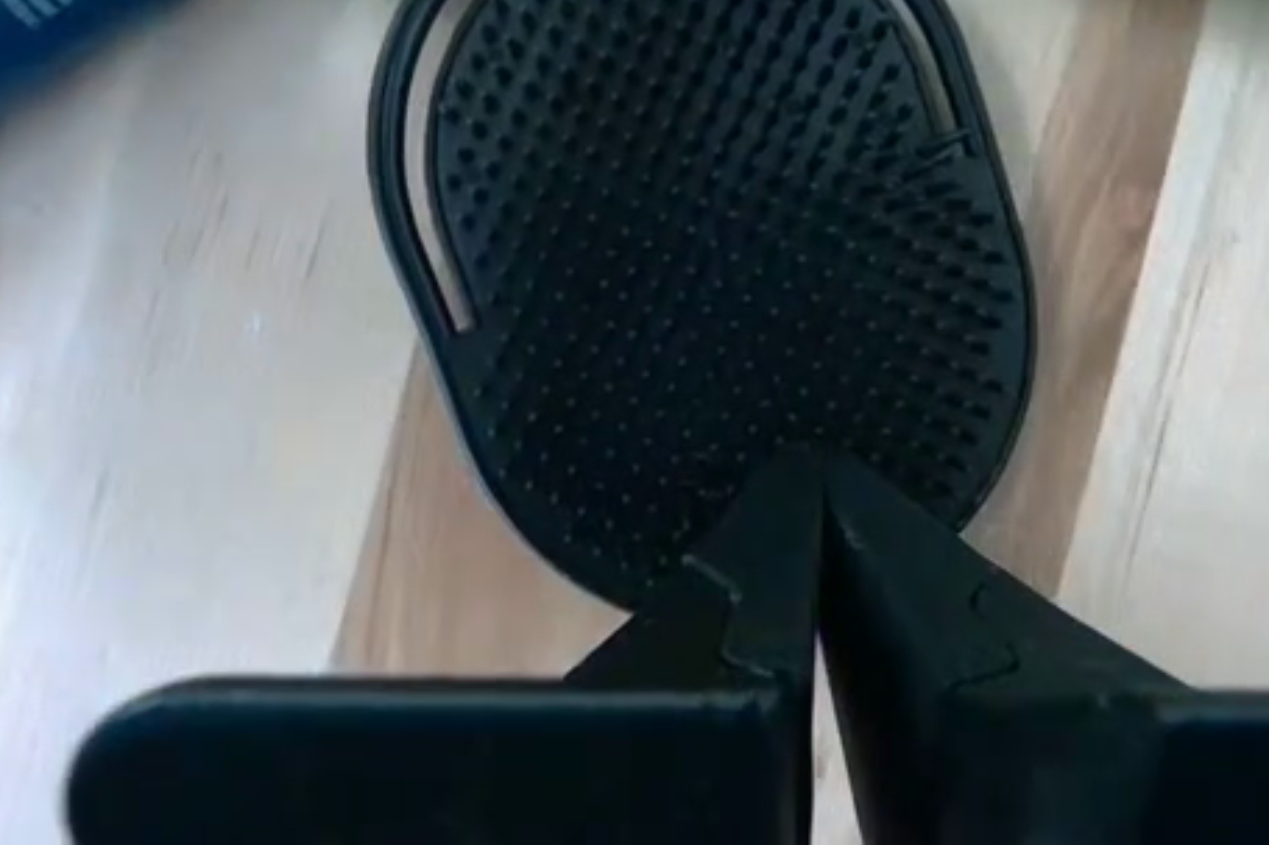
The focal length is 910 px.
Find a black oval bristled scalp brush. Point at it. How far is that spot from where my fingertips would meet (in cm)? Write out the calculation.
Where the fingertips would meet: pixel (809, 509), depth: about 11.0 cm
Black oval bristled scalp brush: pixel (715, 177), depth: about 11.5 cm
Forward = object depth - fingertip depth = 11.5 - 11.0 = 0.5 cm
Right of the fingertips: about -1.1 cm
Down from the fingertips: about -4.1 cm
Straight-line distance = sqrt(forward^2 + right^2 + down^2) = sqrt(0.5^2 + (-1.1)^2 + (-4.1)^2) = 4.3 cm
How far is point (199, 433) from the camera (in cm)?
11.8
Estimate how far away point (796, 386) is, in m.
0.115
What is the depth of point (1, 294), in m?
0.118
